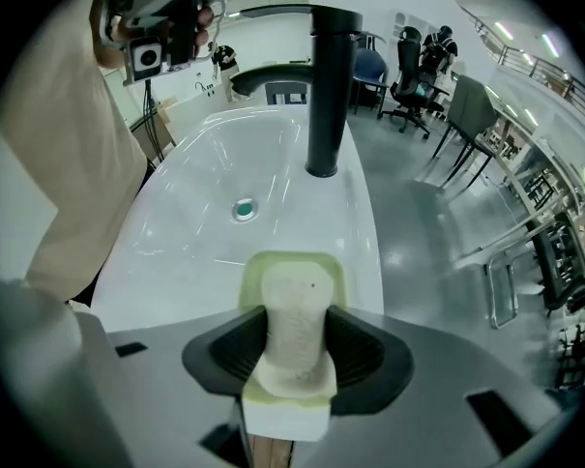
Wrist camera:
Determine whether the white sink at (230,166) is located at a distance greater than 80 cm from the camera.
no
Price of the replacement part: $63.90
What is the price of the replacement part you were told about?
$63.90
distance the white sink at (230,166) and the spot at (255,118)
I need it in centimeters.
approx. 14.3 cm
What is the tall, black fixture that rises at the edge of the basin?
A faucet
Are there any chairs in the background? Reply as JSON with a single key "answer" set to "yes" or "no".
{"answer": "yes"}
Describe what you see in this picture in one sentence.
A gripper holds a whitish bar over a pale green dish beside a white sink with a black faucet, in a large room with chairs and desks in the background.
